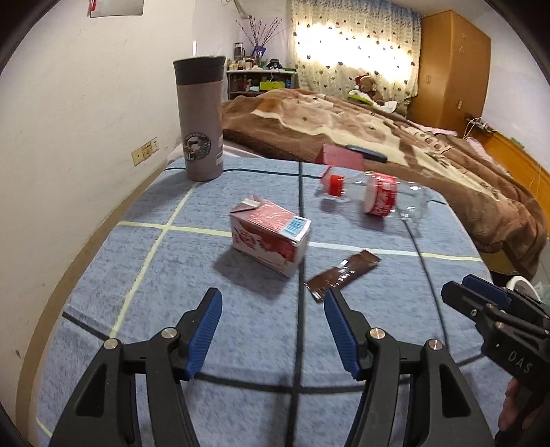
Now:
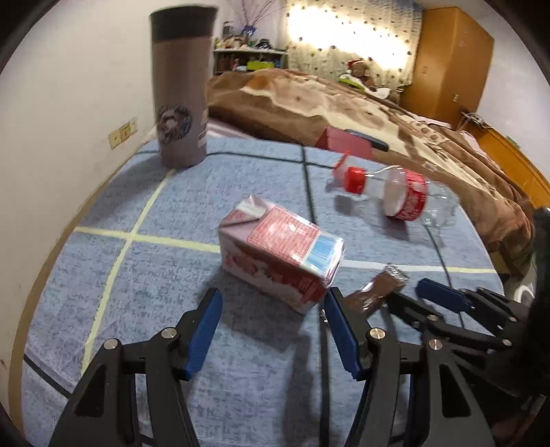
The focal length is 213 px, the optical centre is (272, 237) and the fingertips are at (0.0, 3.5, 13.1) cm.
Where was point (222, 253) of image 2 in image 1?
[232, 235]
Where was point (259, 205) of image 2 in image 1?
[257, 200]
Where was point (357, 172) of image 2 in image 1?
[337, 179]
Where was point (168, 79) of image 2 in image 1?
[191, 113]
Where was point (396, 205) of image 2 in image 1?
[371, 203]
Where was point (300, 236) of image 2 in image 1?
[281, 218]
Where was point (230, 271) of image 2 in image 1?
[238, 247]
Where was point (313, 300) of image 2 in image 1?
[291, 261]
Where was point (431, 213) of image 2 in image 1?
[409, 210]
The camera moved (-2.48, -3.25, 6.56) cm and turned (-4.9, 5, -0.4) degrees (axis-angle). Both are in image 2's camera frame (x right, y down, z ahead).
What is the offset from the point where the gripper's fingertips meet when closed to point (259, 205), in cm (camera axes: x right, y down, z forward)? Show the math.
Match in image 1: (257, 200)
Lens distortion: small
With the camera's turn undone = (257, 200) rotated by (4.9, -5, 0.4) degrees = (238, 180)
Parallax in y = 180 − 205 = -25 px
Pixels from centre = 180 − 237 = -57 px
Depth = (focal length × move down − pixels from centre × move ahead) ÷ parallax = (213 × (-3.25) − (-57) × 6.56) ÷ (-25) = (-692.25 − (-373.92)) ÷ (-25) = -318.33 ÷ (-25) = 12.7 cm
Right of the camera = (x − centre x) × depth ÷ focal length = (259 − 272) × 12.7 ÷ 213 = -0.8 cm
Down from the camera = (y − centre y) × depth ÷ focal length = (205 − 237) × 12.7 ÷ 213 = -1.9 cm
From the fingertips = (right, down, depth) − fingertips = (-0.8, -1.9, 12.7) − (0.0, 3.5, 13.1) = (-0.8, -5.4, -0.4) cm
Between the fingers? no
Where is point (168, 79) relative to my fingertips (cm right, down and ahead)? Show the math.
Match in image 1: (191, 113)
Lens distortion: too large to triangulate
Depth ≈ 14.6 cm
Right of the camera ≈ -10.2 cm
Down from the camera ≈ -15.6 cm
From the fingertips = (right, down, depth) − fingertips = (-10.2, -15.6, 14.6) − (0.0, 3.5, 13.1) = (-10.2, -19.1, 1.5) cm
Between the fingers? no
